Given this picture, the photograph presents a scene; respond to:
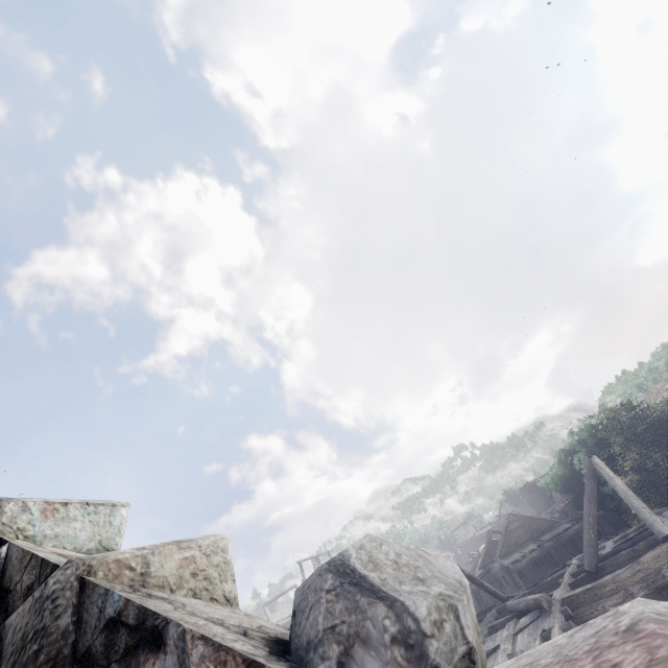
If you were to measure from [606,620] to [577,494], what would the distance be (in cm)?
5781

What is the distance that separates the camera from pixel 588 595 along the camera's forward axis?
11.5 metres

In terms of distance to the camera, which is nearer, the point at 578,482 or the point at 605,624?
the point at 605,624

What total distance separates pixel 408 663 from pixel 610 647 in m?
0.51

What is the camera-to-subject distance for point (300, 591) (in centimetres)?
111

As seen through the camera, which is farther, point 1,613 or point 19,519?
point 19,519

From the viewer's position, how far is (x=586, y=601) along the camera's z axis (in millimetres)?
11469

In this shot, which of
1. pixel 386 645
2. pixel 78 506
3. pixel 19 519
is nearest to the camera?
pixel 386 645

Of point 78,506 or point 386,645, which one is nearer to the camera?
point 386,645

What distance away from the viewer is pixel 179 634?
935 mm

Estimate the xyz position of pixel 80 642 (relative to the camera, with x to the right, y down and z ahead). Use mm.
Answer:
(-892, 1087, 1177)

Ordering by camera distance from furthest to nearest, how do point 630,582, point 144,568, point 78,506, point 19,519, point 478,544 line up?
point 478,544 → point 630,582 → point 78,506 → point 19,519 → point 144,568

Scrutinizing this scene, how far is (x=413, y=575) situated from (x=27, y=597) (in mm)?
1794

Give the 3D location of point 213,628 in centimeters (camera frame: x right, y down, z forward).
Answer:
(-36, 88, 100)

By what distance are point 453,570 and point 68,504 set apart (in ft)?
8.97

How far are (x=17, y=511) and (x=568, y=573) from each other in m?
20.9

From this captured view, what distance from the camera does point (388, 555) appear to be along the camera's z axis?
1045 mm

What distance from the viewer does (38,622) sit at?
1.28m

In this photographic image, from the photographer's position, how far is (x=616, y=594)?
11.1 metres

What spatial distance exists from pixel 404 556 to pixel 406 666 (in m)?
0.33

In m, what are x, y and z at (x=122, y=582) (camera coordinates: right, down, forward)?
(-0.90, 1.06, 1.42)

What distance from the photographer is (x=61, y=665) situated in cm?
115

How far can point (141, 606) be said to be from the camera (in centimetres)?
106
